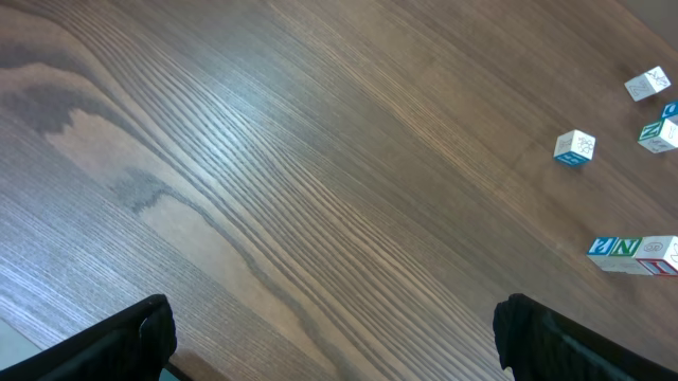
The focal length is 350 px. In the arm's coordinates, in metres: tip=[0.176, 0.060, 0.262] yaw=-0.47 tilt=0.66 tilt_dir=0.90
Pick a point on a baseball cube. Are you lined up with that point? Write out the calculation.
Baseball cube: at (575, 143)
Spot straight below the gripper: (298, 270)
Error right in the picture ≈ 0.330 m
Error up in the picture ≈ 0.153 m
Picture right, in the arm's axes = (cos(yaw), sin(yaw)) = (cos(-0.47), sin(-0.47)) = (0.892, -0.453)
Picture up, in the arm's axes = (-sin(yaw), cos(yaw)) = (0.453, 0.892)
Move = error right * picture right + error up * picture up = 0.330 * (0.892, -0.453) + 0.153 * (0.453, 0.892) = (0.364, -0.013) m
Goal = tip + move = (0.176, 0.060) + (0.364, -0.013) = (0.540, 0.047) m
Distance to move = sqrt(0.364^2 + (-0.013)^2) = 0.364 m
Lined up (within 0.02 m)? 0.364 >= 0.02, so no
